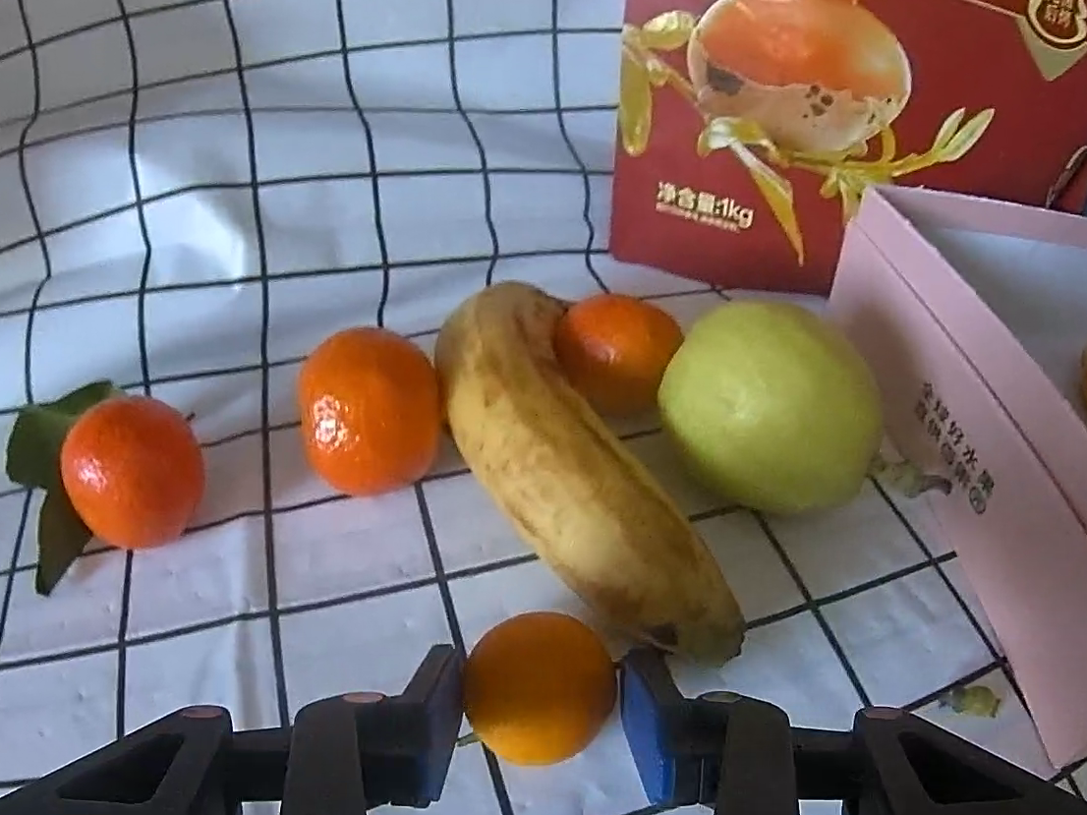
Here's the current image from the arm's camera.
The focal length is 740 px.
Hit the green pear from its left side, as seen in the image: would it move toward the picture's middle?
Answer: No.
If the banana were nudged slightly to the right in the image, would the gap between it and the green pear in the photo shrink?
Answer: Yes.
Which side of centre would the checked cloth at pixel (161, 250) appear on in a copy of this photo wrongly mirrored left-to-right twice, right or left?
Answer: Left.
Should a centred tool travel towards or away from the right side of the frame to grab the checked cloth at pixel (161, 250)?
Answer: Away from.
